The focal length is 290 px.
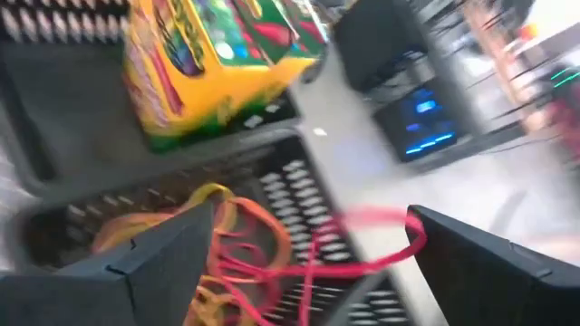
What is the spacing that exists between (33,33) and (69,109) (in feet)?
0.139

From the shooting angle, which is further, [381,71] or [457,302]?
[381,71]

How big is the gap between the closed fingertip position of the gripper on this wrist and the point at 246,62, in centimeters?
7.0

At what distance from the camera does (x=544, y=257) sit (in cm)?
6.7

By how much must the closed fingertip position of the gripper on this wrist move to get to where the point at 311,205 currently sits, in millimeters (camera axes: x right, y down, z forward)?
(6, 10, 96)

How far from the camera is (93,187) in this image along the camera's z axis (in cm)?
11.4

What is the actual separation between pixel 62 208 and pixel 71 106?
0.088 m

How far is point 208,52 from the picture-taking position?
120mm

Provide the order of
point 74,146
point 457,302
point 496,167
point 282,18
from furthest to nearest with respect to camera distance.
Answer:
1. point 496,167
2. point 74,146
3. point 282,18
4. point 457,302

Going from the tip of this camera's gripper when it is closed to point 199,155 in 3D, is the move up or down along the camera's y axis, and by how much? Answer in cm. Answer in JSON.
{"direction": "up", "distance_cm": 2.3}

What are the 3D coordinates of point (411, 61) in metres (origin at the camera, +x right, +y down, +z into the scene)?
(0.918, -0.766, 2.153)

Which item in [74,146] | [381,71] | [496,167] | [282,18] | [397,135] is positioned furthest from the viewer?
[496,167]

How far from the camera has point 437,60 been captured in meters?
2.165

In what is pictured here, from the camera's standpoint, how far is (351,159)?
1.946 meters

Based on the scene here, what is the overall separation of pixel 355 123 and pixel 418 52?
663mm

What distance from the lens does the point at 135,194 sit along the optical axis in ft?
0.444

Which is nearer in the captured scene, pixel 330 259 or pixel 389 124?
pixel 330 259

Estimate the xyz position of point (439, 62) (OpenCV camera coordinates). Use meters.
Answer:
(1.129, -0.762, 2.156)

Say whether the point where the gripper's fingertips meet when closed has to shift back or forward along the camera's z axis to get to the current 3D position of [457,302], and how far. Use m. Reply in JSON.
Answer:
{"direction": "back", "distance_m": 0.030}

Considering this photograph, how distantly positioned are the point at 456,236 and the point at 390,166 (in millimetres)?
2274

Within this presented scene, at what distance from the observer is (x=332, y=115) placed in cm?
200.4

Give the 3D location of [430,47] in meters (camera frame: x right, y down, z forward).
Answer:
(1.020, -0.840, 2.084)

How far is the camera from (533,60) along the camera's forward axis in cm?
221.8

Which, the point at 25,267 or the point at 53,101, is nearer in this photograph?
the point at 25,267

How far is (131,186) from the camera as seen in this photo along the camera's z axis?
0.126 metres

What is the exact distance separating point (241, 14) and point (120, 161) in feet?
0.362

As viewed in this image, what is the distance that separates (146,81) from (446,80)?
2331mm
